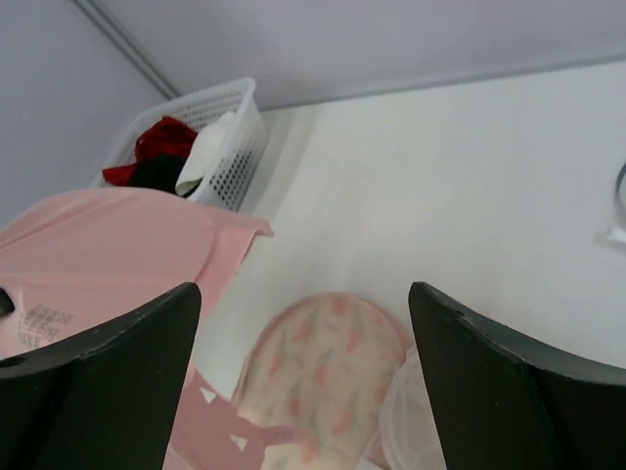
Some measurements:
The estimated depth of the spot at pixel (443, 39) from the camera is 52.9 cm.
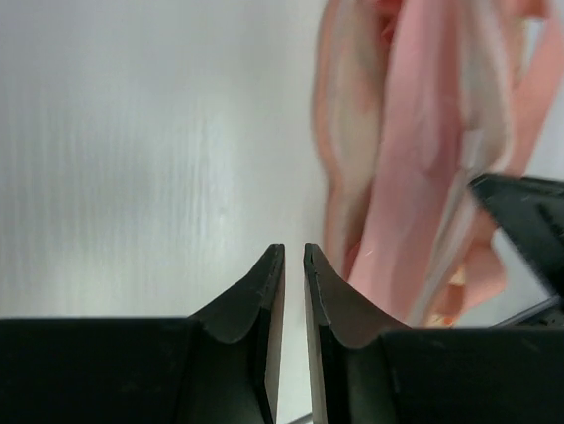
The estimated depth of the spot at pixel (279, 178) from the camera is 23.8 cm.
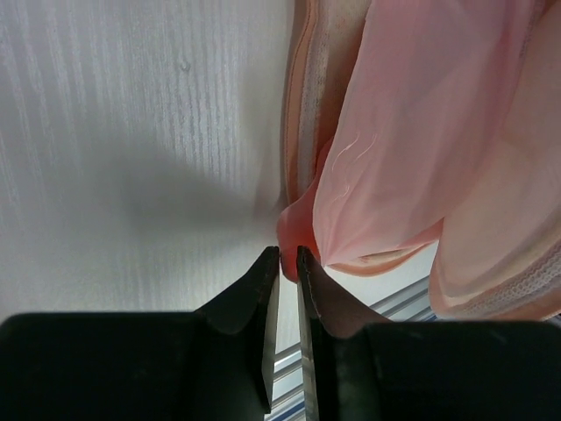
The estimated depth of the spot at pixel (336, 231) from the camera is 17.2 cm.
